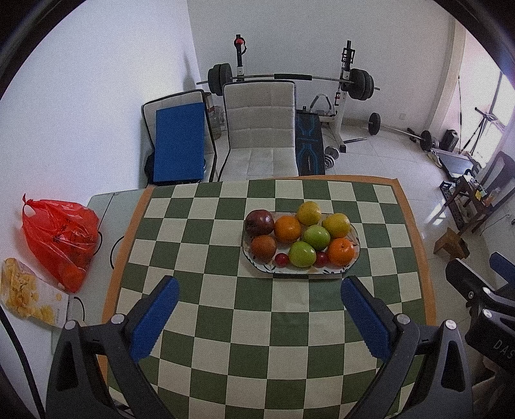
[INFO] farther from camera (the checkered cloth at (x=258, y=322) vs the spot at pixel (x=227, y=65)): the spot at pixel (x=227, y=65)
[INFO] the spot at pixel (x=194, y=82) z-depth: 1576 mm
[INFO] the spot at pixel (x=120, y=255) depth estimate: 467 mm
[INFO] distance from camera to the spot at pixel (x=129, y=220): 538 mm
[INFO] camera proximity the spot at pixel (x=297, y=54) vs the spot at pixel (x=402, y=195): the spot at pixel (x=402, y=195)
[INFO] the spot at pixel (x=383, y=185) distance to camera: 559 mm
